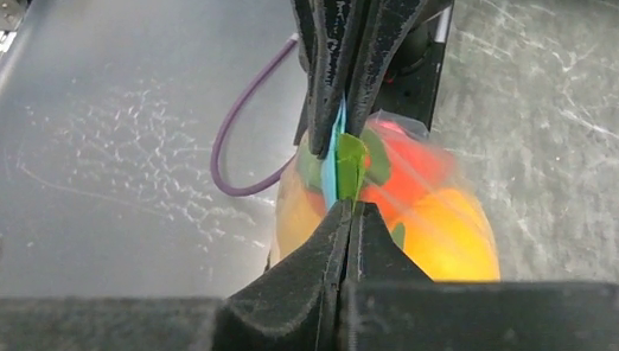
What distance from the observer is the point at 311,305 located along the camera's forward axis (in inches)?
3.01

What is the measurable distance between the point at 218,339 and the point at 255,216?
1.487 ft

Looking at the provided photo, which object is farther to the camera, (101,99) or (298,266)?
(101,99)

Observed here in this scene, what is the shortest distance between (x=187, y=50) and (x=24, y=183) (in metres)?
0.21

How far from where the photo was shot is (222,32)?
573 mm

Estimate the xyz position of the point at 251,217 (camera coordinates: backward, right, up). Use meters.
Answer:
(-0.487, -0.051, -0.038)

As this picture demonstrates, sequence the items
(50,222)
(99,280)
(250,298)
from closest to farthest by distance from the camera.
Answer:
1. (250,298)
2. (99,280)
3. (50,222)

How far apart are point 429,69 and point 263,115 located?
0.562 feet

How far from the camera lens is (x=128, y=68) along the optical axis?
23.11 inches

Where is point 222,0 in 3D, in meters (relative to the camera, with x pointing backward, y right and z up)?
(-0.589, -0.097, 0.198)

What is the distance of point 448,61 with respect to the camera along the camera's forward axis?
49.7cm

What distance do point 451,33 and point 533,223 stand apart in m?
0.21

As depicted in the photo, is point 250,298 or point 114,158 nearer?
point 250,298

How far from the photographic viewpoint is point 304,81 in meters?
0.52

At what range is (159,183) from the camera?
524 millimetres

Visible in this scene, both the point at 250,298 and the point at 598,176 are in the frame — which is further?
the point at 598,176

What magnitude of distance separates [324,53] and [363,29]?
1.3 centimetres

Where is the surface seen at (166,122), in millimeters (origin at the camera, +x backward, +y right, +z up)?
(-548, -144, 55)

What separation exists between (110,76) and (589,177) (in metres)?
0.50

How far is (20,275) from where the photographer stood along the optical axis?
0.53 m

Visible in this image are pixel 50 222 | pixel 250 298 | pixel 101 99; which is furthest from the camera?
pixel 101 99

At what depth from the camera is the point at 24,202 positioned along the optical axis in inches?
21.90

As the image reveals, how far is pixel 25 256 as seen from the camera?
533 millimetres
